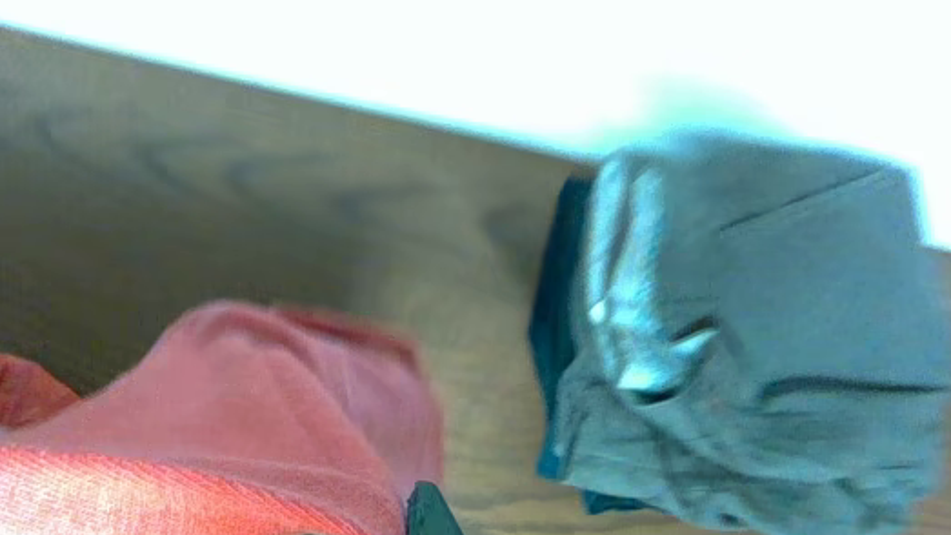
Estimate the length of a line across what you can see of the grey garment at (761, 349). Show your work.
Physical size ~ 26.8 cm
Opposite edges: (725, 528), (803, 150)
Size in the image = sqrt((803 - 725)**2 + (528 - 150)**2) = 386 px
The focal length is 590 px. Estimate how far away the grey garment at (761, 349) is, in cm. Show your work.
Depth = focal length * physical size / size in the image = 590 * 26.8 / 386 = 41.0 cm
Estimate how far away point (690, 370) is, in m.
0.41
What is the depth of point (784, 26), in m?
0.37
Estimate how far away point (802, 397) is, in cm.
40.8
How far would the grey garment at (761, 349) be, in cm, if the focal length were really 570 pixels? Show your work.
Depth = focal length * physical size / size in the image = 570 * 26.8 / 386 = 39.6 cm
